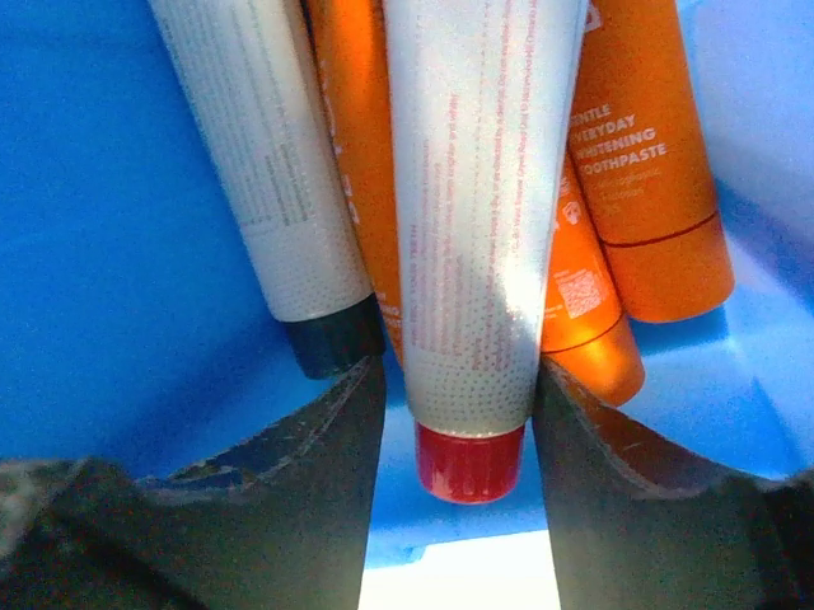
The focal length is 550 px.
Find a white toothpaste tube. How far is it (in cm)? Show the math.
Pixel: (238, 47)
Edge pixels: (227, 193), (333, 152)
Size in pixels = sqrt((333 - 227)**2 + (193 - 152)**2) = 114 px
True size ~ 3.0 cm
Depth = focal length * true size / size in pixels = 550 * 3.0 / 114 = 14.5 cm
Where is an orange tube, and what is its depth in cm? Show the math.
Pixel: (635, 130)
Edge pixels: (578, 172), (703, 146)
Size in pixels = sqrt((703 - 578)**2 + (172 - 146)**2) = 128 px
True size ~ 2.8 cm
Depth = focal length * true size / size in pixels = 550 * 2.8 / 128 = 12.0 cm
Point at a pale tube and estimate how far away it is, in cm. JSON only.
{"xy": [482, 56], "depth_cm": 9.4}
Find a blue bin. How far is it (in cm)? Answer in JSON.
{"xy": [99, 339], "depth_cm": 10.9}
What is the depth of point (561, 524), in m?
0.11
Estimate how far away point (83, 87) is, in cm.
11.7
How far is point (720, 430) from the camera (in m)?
0.14
